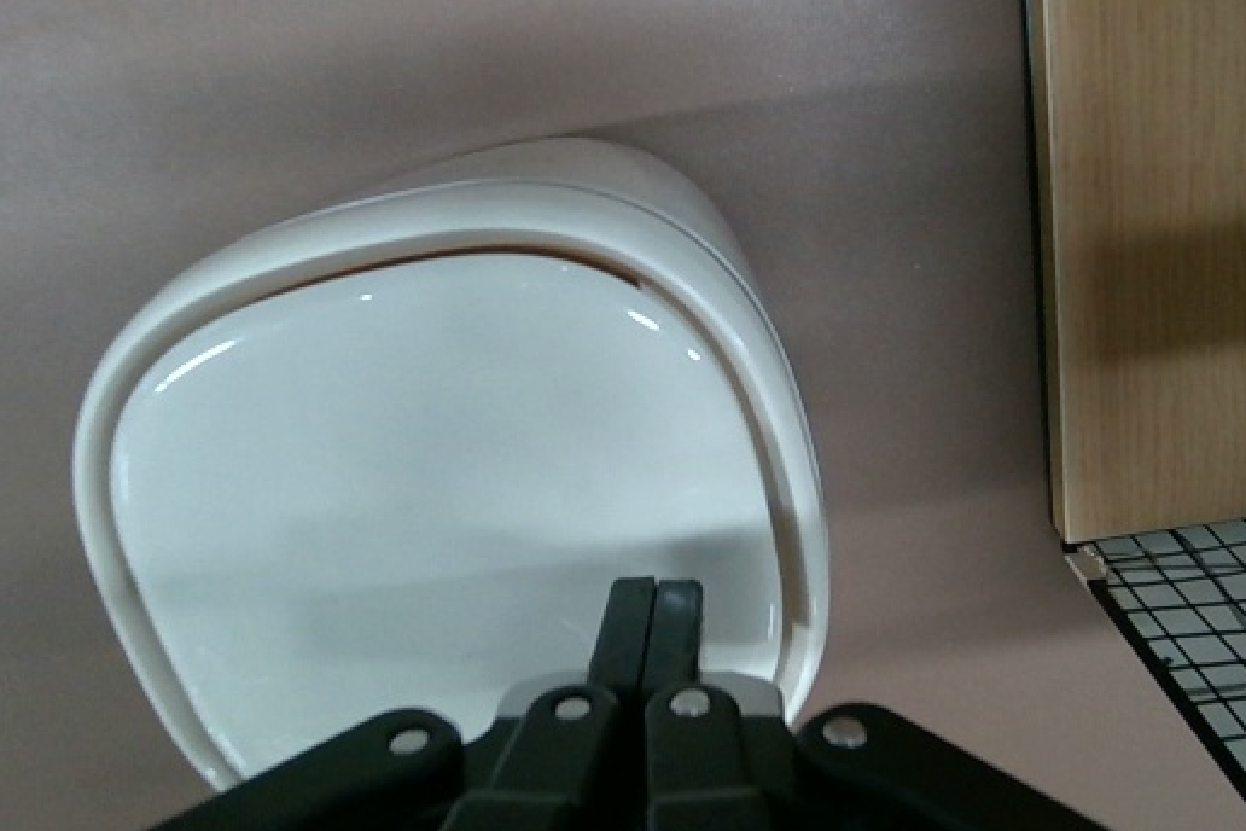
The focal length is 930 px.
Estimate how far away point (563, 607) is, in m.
0.173
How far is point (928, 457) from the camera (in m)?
0.323
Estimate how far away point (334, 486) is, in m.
0.164
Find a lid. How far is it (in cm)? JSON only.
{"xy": [392, 474], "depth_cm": 16.4}
